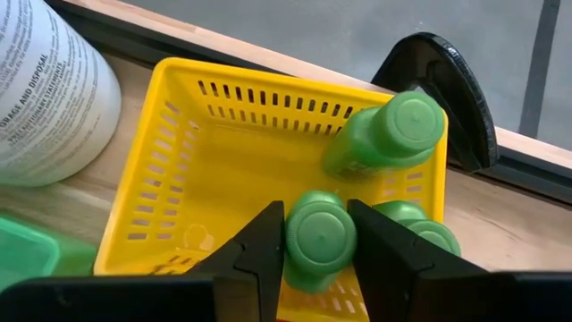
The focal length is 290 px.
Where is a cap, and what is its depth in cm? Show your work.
Position in the image: (407, 124)
Opposite edges: (381, 149), (436, 102)
Apparent span = √((436 − 381)² + (149 − 102)²) = 72 px
True span ≈ 2.5 cm
Depth = focal length × true span / apparent span = 290 × 2.5 / 72 = 10.1 cm
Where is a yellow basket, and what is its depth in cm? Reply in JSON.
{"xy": [239, 125], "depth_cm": 19.8}
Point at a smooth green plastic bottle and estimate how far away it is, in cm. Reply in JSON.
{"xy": [404, 211], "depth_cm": 10.9}
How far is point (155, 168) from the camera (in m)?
0.155
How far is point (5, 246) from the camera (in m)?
0.178
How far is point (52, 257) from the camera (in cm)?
12.7
